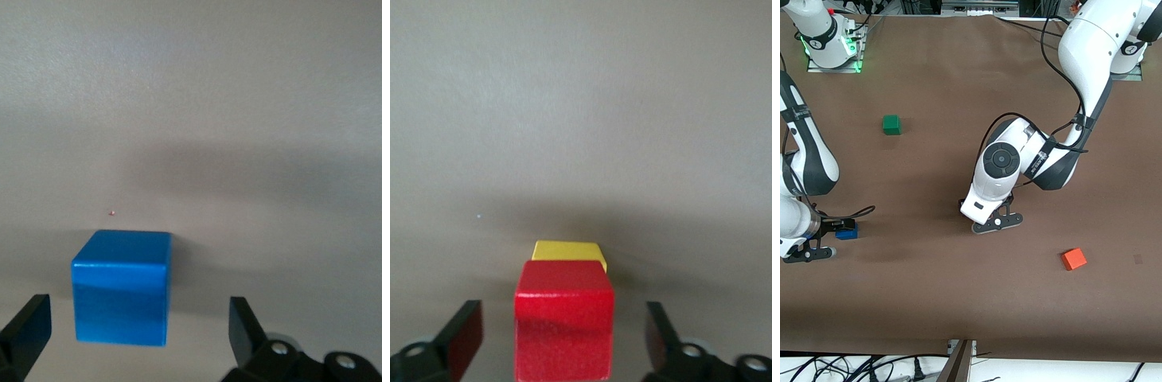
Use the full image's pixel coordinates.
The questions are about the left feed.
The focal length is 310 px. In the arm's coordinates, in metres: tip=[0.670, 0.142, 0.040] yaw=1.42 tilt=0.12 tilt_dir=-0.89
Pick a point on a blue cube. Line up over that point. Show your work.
Blue cube: pixel (121, 299)
Spot straight below the gripper: (143, 304)
Error right in the image ~ -0.011 m
Error up in the image ~ 0.005 m
Image right, in the arm's axes = (cos(yaw), sin(yaw)) = (cos(1.42), sin(1.42)) = (0.150, 0.989)
Image up, in the arm's axes = (-sin(yaw), cos(yaw)) = (-0.989, 0.150)
Move = error right * image right + error up * image up = -0.011 * (0.150, 0.989) + 0.005 * (-0.989, 0.150) = (-0.007, -0.010) m
New position = tip + move = (0.670, 0.142) + (-0.007, -0.010) = (0.663, 0.132) m
Distance to move = sqrt((-0.007)**2 + (-0.010)**2) = 0.012 m
Already lined up (within 0.02 m)? 0.012 < 0.02, so yes
